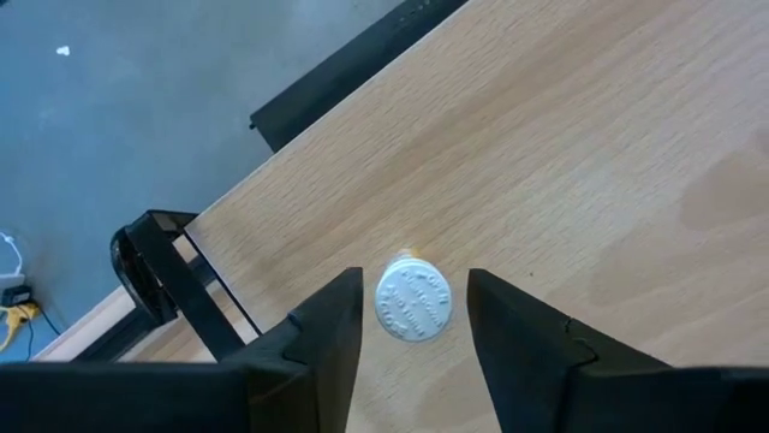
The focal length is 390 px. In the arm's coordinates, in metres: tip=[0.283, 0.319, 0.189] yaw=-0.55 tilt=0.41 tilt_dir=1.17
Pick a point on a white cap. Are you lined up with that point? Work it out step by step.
White cap: at (412, 298)
Where the gripper would land: (423, 287)
Gap right in the picture ≈ -0.003 m
Gap up in the picture ≈ -0.001 m
Picture right, in the arm's axes = (cos(yaw), sin(yaw)) = (cos(-0.55), sin(-0.55)) = (0.853, -0.523)
Picture up, in the arm's axes = (-sin(yaw), cos(yaw)) = (0.523, 0.853)
Move = gap right · picture right + gap up · picture up = -0.003 · (0.853, -0.523) + (-0.001) · (0.523, 0.853) = (-0.003, 0.001) m
Goal = tip + move = (0.283, 0.319) + (-0.003, 0.001) = (0.280, 0.320) m
Distance to move = √((-0.003)² + 0.001²) = 0.003 m
Lined up (within 0.02 m)? 0.003 < 0.02, so yes
